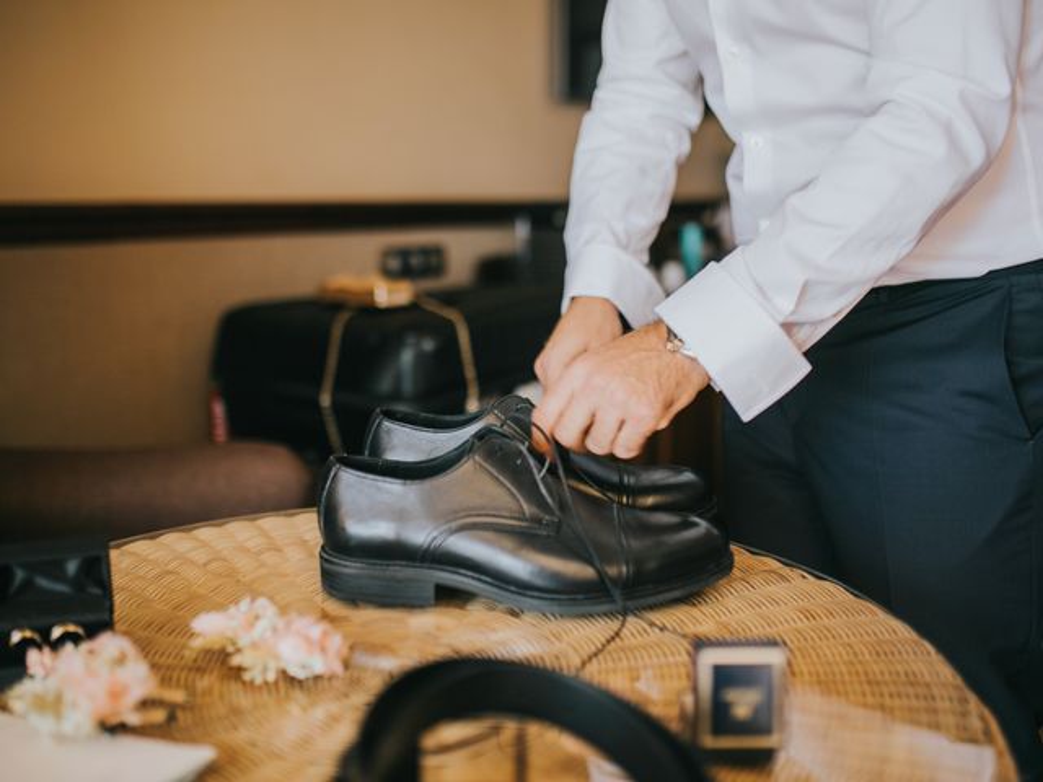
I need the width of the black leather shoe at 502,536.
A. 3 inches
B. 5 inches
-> B
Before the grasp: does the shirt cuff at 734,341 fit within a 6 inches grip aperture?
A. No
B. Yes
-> B
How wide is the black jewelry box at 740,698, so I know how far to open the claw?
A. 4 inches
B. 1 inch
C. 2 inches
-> C
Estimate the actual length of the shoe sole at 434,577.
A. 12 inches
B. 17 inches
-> A
